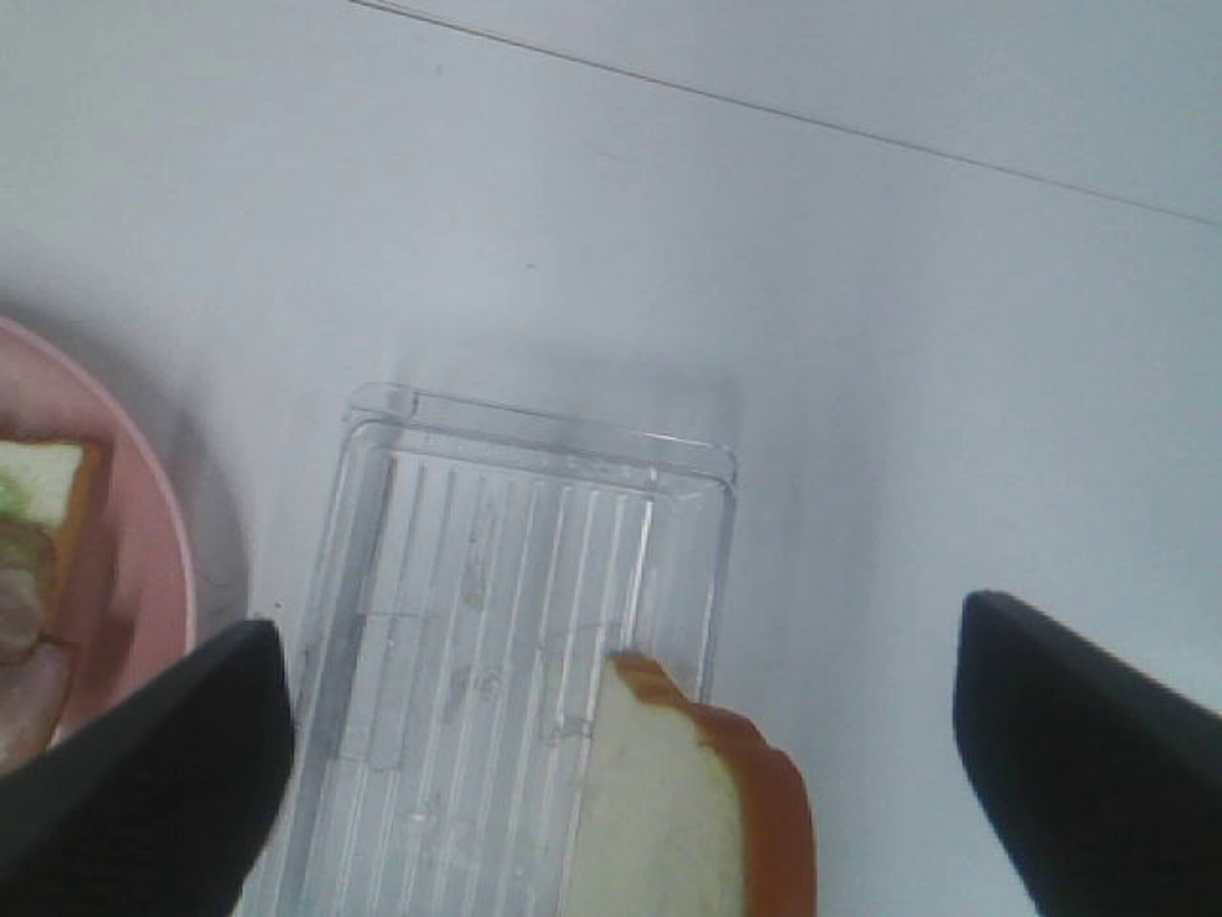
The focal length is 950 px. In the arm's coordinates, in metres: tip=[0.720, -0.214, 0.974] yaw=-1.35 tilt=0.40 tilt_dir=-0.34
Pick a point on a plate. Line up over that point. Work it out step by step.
Plate: at (128, 597)
Where the gripper would land: (454, 492)
Offset right in the image: about -0.107 m
Offset up in the image: about -0.031 m
Image right, in the arm's axes = (cos(yaw), sin(yaw)) = (cos(-1.35), sin(-1.35)) = (0.219, -0.976)
Image up, in the arm's axes = (-sin(yaw), cos(yaw)) = (0.976, 0.219)
Move = offset right * image right + offset up * image up = -0.107 * (0.219, -0.976) + (-0.031) * (0.976, 0.219) = (-0.054, 0.098) m
New position = tip + move = (0.720, -0.214) + (-0.054, 0.098) = (0.666, -0.116) m
Length of the move = sqrt((-0.054)^2 + 0.098^2) = 0.112 m
Lined up before the move (within 0.02 m)? 0.112 >= 0.02, so no
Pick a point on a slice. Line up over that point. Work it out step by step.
Slice: at (694, 830)
Where the gripper would land: (454, 492)
Offset right in the image: about 0.054 m
Offset up in the image: about -0.080 m
Image right, in the arm's axes = (cos(yaw), sin(yaw)) = (cos(-1.35), sin(-1.35)) = (0.219, -0.976)
Image up, in the arm's axes = (-sin(yaw), cos(yaw)) = (0.976, 0.219)
Move = offset right * image right + offset up * image up = 0.054 * (0.219, -0.976) + (-0.080) * (0.976, 0.219) = (-0.066, -0.070) m
New position = tip + move = (0.720, -0.214) + (-0.066, -0.070) = (0.654, -0.284) m
Length of the move = sqrt((-0.066)^2 + (-0.070)^2) = 0.096 m
Lined up before the move (within 0.02 m)? 0.096 >= 0.02, so no
